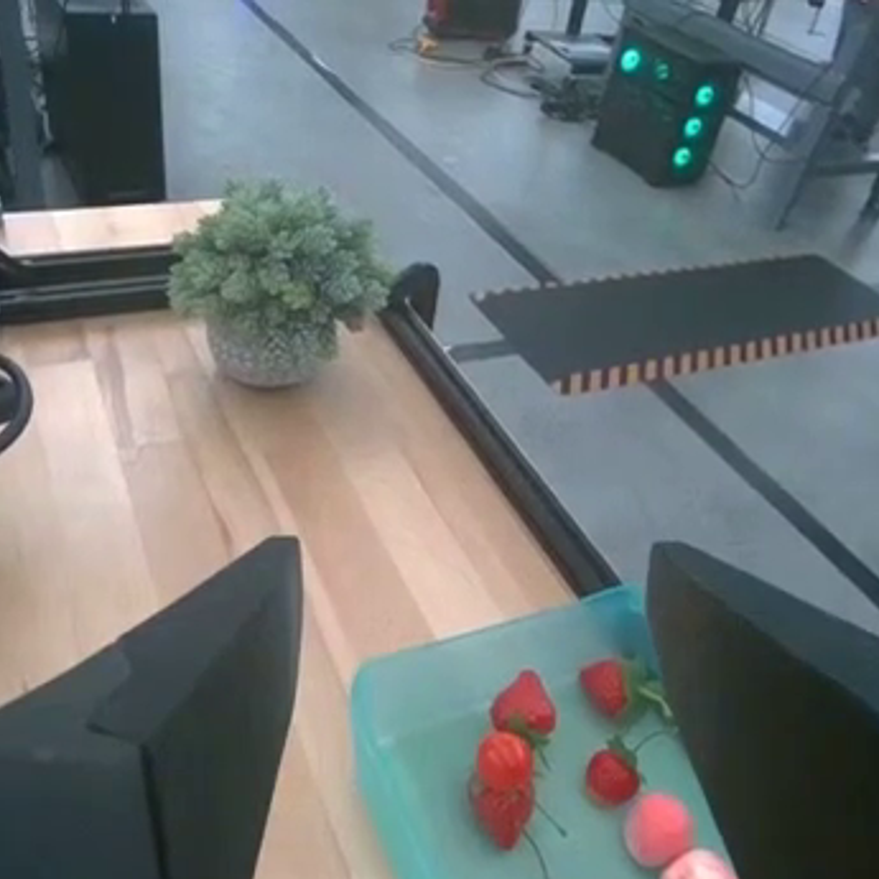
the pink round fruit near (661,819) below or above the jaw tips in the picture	below
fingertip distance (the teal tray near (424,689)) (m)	0.314
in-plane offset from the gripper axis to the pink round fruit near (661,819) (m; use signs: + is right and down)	0.113, 0.238
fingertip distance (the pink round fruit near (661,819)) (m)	0.333
